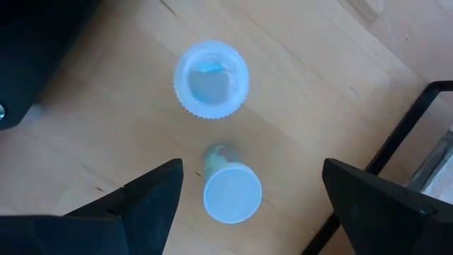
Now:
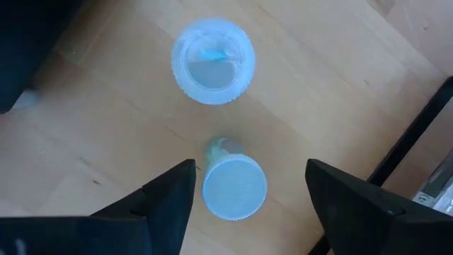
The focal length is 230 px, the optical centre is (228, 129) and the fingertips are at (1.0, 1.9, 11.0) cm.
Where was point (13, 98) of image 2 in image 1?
[22, 113]
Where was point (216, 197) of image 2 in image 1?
[216, 203]
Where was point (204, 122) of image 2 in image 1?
[203, 131]
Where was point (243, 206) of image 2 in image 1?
[240, 210]
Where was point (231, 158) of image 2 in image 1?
[229, 167]
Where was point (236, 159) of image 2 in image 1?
[234, 168]
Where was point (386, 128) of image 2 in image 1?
[372, 133]
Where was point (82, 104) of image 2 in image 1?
[86, 116]
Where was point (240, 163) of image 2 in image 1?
[237, 171]
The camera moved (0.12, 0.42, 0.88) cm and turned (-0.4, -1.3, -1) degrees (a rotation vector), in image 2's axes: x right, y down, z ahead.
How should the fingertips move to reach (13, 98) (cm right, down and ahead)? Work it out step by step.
In image 1: (22, 113)
Lens distortion: small
Without the rotation = (22, 113) rotated by (0.4, 1.3, 1) degrees = (31, 108)
Parallax in x = 31 − 13 = 18 px
Pixels from centre = 31 − 228 = -197 px
Depth = (focal length × move right − pixels from centre × move ahead) / parallax = (230 × 0.12 − (-197) × 0.88) / 18 = (27.6 − (-173.36)) / 18 = 200.96 / 18 = 11.2 cm
Right of the camera = (x − centre x) × depth / focal length = (13 − 228) × 11.2 / 230 = -10.5 cm
Down from the camera = (y − centre y) × depth / focal length = (98 − 129) × 11.2 / 230 = -1.5 cm
From the fingertips = (right, down, depth) − fingertips = (-10.5, -1.5, 11.2) − (1.0, 1.9, 11.0) = (-11.5, -3.4, 0.2) cm
Between the fingers? no
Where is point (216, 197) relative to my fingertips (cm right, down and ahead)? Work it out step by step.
In image 1: (216, 203)
Lens distortion: small
Without the rotation = (216, 203) rotated by (0.4, 1.3, 1) degrees = (220, 201)
Parallax in x = 220 − 216 = 4 px, too small to triangulate
Estimated depth ≈ 9.1 cm
Right of the camera = (x − centre x) × depth / focal length = (216 − 228) × 9.1 / 230 = -0.5 cm
Down from the camera = (y − centre y) × depth / focal length = (197 − 129) × 9.1 / 230 = 2.7 cm
From the fingertips = (right, down, depth) − fingertips = (-0.5, 2.7, 9.1) − (1.0, 1.9, 11.0) = (-1.5, 0.8, -1.9) cm
Between the fingers? yes
